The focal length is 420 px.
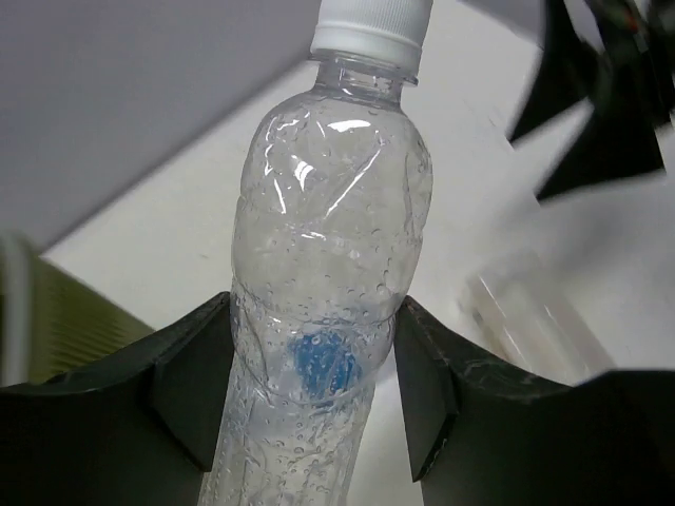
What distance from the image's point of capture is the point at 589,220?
0.51 meters

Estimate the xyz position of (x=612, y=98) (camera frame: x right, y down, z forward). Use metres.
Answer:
(0.173, -0.097, 0.250)

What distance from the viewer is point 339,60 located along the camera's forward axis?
11.1cm

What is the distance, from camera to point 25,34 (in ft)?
1.31

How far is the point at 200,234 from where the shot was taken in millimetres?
564

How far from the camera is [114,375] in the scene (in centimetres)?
7.5

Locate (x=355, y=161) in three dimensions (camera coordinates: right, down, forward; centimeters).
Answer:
(0.7, -2.6, 11.2)

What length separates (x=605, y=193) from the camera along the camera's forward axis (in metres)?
0.52

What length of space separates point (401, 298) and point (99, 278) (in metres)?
0.54

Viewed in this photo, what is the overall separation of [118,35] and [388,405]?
1.665 ft

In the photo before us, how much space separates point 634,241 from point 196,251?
0.55 metres

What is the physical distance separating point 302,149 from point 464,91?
58.0 cm

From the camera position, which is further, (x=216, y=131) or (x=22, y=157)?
(x=216, y=131)

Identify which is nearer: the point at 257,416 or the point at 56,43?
the point at 257,416

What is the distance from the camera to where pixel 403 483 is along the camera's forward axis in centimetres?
41.9

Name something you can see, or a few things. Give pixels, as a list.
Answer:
- clear white-capped bottle [327,242]

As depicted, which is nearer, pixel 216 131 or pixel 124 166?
pixel 124 166

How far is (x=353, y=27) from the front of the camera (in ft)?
0.35
